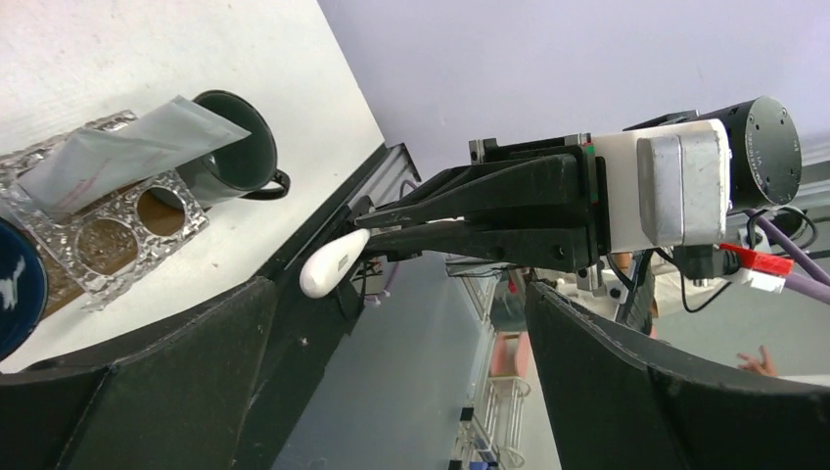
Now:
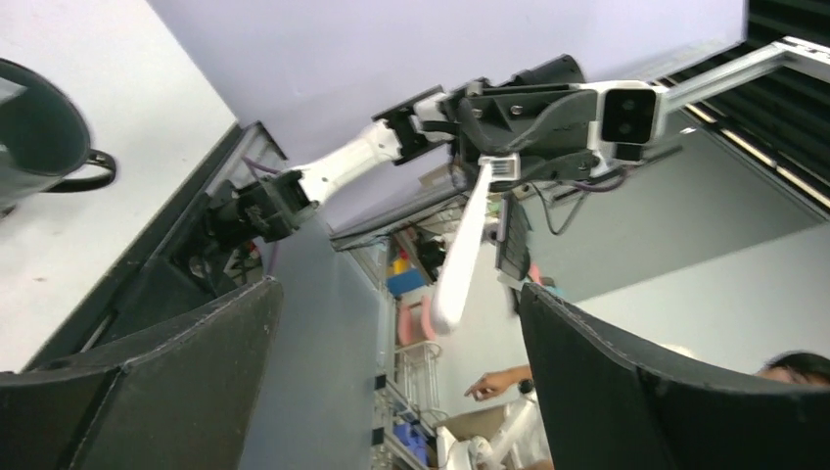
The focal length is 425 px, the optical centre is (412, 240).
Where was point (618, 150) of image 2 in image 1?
moved
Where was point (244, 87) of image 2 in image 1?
[396, 111]
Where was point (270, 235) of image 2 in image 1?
[394, 254]
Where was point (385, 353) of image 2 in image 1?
[476, 385]
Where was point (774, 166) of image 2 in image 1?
out of view
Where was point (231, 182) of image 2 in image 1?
[370, 198]
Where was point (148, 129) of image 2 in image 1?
[313, 145]
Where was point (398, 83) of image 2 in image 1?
[543, 125]
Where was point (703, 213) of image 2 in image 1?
out of view
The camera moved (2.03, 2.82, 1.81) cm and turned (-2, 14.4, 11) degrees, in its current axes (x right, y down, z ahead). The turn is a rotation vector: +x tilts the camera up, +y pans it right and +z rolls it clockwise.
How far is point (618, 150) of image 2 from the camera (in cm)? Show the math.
Same point in image 1: it moved, so can't triangulate
Depth ≈ 33.9 cm
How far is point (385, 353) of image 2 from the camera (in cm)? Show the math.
Same point in image 1: (476, 385)
Lens distortion: small
Corrected for the turn = (476, 385) rotated by (2, -14.4, -11) degrees = (394, 362)
Disparity in x = 394 - 385 = 9 px, too small to triangulate
Depth ≈ 97.2 cm
